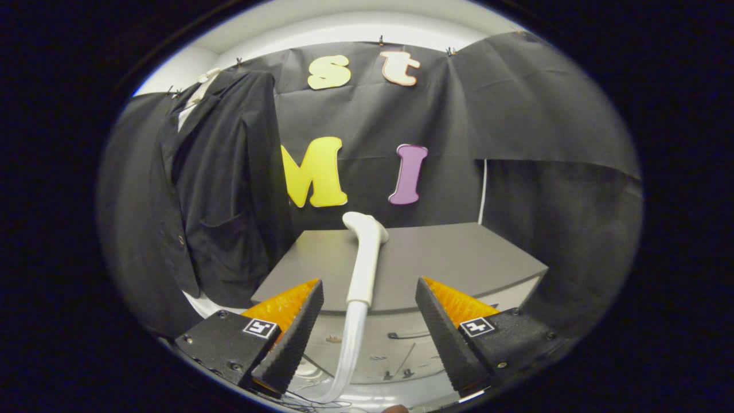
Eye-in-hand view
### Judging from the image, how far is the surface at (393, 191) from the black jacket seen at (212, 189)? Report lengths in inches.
31.4 inches.

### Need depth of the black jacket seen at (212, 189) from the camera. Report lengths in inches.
11.0 inches.

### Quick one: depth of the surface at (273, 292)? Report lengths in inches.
11.2 inches.

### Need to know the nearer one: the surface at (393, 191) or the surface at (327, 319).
The surface at (327, 319).

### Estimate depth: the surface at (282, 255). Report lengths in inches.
18.0 inches.

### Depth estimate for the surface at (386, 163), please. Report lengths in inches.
35.5 inches.

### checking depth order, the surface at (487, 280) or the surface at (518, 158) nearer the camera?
The surface at (487, 280).

